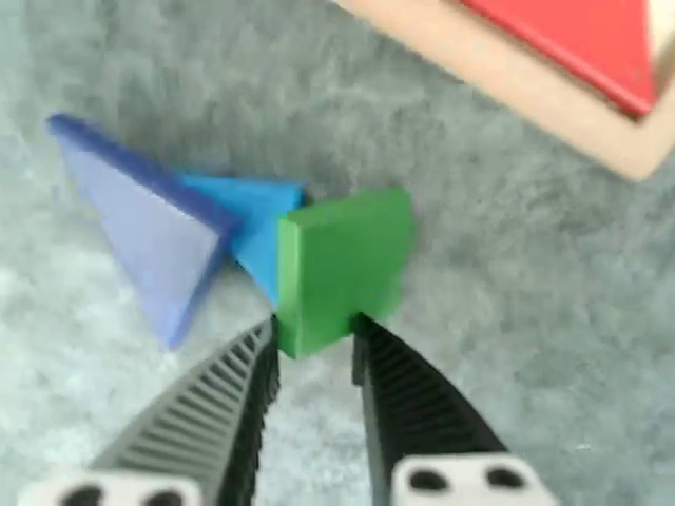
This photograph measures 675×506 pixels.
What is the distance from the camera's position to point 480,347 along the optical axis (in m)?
0.141

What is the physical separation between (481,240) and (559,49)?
0.049 meters

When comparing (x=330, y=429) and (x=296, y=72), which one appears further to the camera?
(x=330, y=429)

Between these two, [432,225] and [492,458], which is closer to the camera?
[492,458]

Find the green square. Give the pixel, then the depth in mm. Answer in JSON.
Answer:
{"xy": [343, 265], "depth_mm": 114}

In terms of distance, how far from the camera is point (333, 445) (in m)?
0.156

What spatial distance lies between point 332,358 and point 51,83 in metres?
0.105

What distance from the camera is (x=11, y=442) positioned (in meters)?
0.161

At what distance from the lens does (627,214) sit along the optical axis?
0.126 metres

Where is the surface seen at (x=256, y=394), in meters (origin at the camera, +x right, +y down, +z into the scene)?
(-0.016, 0.029, 0.099)

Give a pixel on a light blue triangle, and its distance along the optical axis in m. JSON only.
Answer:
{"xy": [258, 216], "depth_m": 0.122}

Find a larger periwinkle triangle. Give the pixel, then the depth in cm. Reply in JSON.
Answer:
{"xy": [153, 237], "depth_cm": 11.8}

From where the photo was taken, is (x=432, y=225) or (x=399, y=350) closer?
(x=399, y=350)

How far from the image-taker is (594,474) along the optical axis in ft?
0.514

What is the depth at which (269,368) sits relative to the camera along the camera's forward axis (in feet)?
0.358

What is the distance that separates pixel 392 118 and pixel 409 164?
0.012 meters

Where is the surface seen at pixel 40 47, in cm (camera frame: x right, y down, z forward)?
(-7.1, -5.0, 11.4)

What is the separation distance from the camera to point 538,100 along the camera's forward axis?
4.54 inches

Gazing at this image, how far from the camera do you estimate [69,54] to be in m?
0.115

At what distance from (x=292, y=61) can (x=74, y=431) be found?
0.448ft
